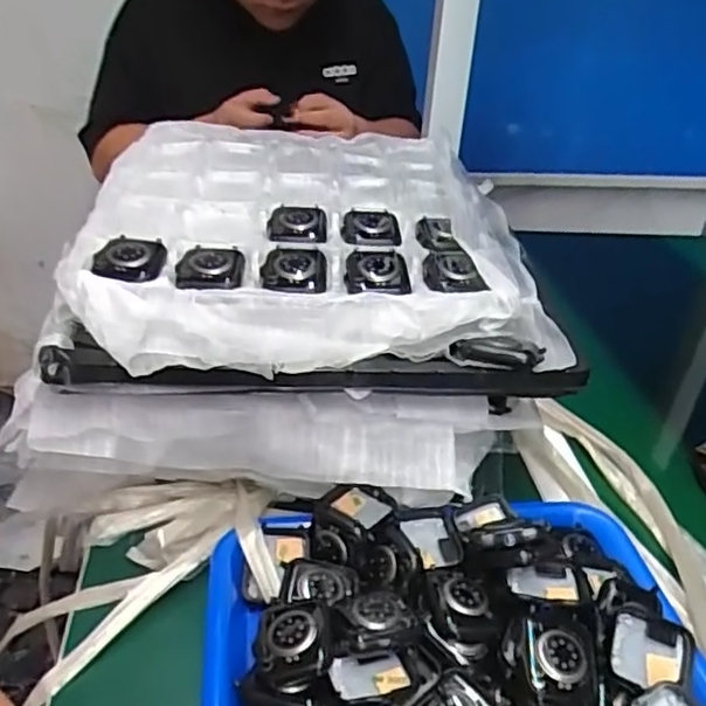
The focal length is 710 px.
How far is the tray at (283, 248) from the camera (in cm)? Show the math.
Opposite edges: (54, 273), (531, 273)
Real size ≈ 35.0 cm
Size in the image = 531 - 54 = 477 px
Depth = focal length · real size / size in the image = 710 · 35.0 / 477 = 52.1 cm
